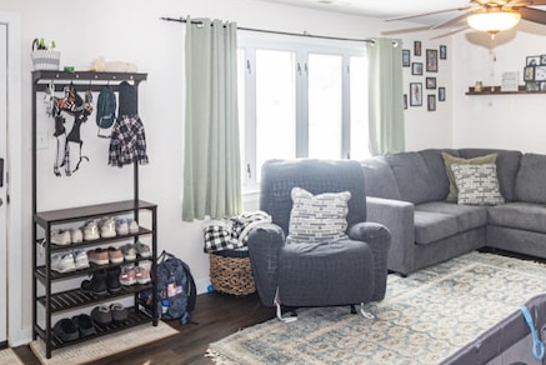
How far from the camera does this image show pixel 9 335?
3.53 meters

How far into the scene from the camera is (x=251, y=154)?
15.6 feet

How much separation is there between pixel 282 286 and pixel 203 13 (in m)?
2.15

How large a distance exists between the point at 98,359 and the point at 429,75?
4.61 meters

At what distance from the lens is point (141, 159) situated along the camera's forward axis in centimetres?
381

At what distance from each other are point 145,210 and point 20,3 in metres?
1.48

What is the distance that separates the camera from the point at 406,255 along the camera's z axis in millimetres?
4562

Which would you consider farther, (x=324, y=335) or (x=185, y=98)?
(x=185, y=98)

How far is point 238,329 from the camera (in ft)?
12.0

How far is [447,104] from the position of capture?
6464 millimetres

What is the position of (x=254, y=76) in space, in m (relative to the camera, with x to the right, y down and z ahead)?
(-0.15, -0.88, 4.68)

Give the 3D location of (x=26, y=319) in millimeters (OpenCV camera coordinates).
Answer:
(-1555, 868, 3601)

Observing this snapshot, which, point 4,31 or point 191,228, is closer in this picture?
point 4,31

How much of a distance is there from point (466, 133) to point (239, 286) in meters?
3.63

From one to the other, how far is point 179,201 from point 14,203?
1142 millimetres

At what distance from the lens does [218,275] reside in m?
4.27

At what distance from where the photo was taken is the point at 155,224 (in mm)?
3660

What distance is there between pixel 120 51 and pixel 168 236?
136 cm

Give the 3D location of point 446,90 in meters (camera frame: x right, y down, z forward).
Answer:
(2.03, -1.07, 6.42)

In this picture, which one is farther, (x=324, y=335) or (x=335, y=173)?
(x=335, y=173)

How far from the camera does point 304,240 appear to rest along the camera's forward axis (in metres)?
3.97
